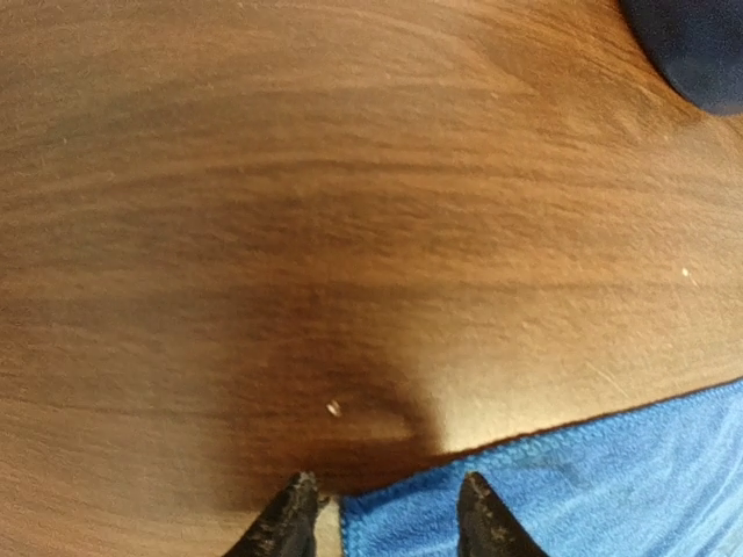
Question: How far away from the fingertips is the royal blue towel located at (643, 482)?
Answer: 111 mm

